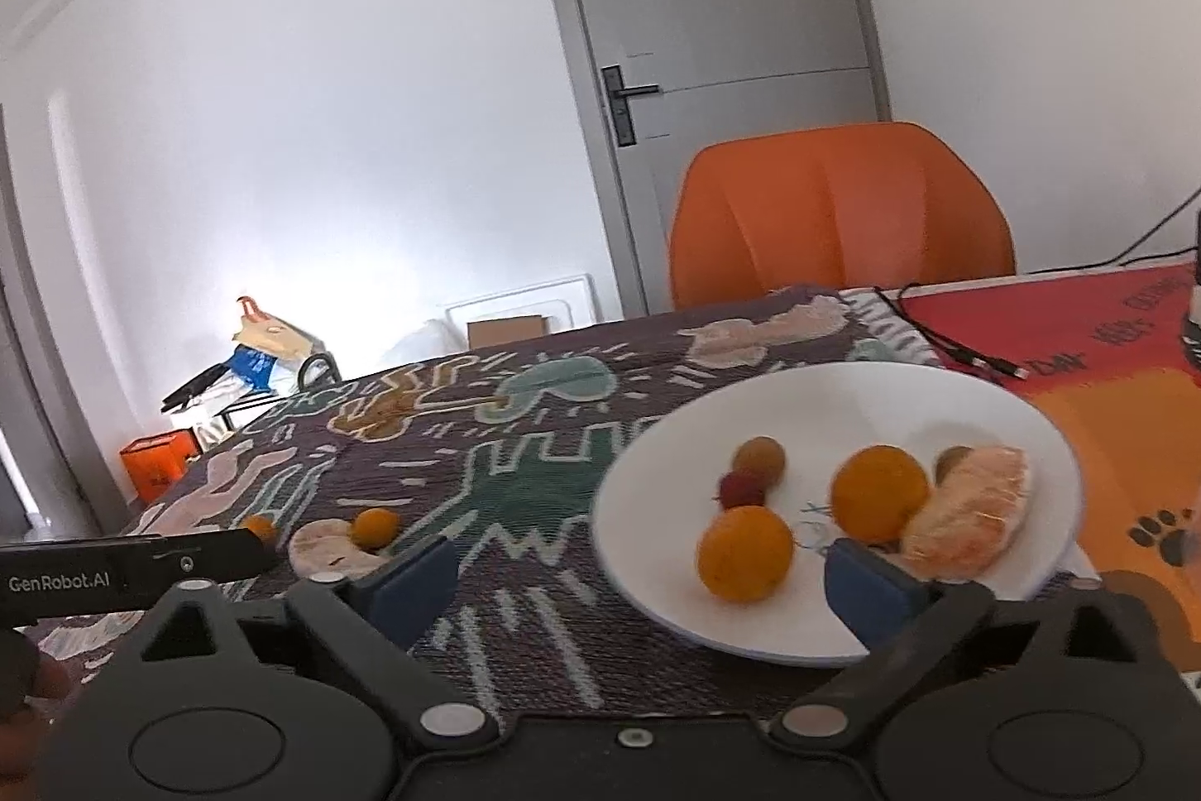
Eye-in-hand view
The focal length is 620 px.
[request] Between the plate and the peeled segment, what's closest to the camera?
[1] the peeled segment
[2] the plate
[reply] [1] the peeled segment
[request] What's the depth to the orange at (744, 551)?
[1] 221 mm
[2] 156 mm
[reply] [1] 221 mm
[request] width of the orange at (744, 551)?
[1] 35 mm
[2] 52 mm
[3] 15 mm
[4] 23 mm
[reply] [1] 35 mm
